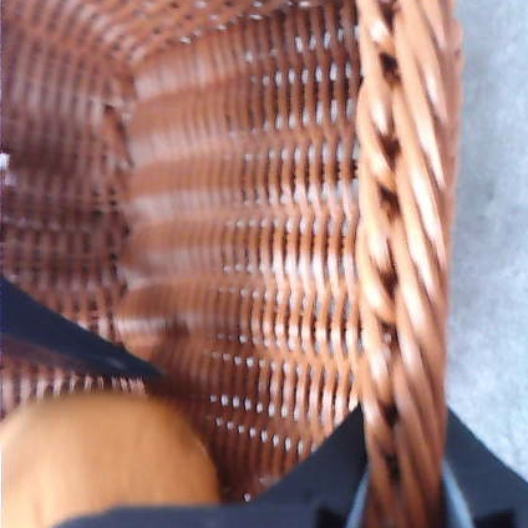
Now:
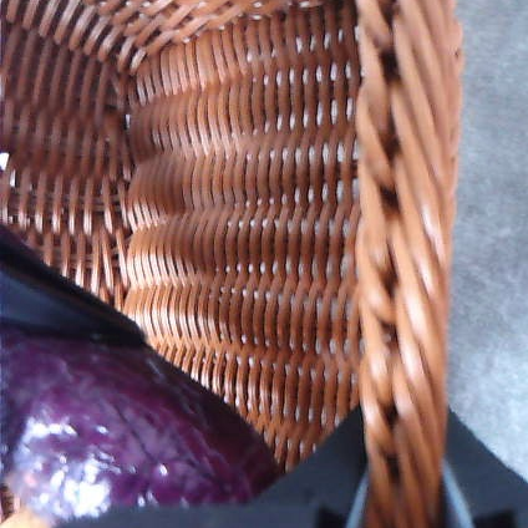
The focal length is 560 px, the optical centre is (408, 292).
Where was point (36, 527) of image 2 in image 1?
out of view
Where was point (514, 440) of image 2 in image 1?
hidden
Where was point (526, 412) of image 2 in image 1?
[481, 431]
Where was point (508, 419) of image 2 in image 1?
hidden
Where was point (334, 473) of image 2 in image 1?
on the gripper
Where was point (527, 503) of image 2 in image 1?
on the gripper
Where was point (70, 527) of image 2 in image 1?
on the gripper
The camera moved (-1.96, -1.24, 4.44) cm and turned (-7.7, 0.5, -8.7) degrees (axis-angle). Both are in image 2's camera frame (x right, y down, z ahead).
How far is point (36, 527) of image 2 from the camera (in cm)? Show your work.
Match in image 1: out of view, so can't triangulate
Estimated depth ≈ 13.6 cm
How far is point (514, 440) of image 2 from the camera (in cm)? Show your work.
Match in image 1: hidden, so can't triangulate
Estimated depth ≈ 20.1 cm
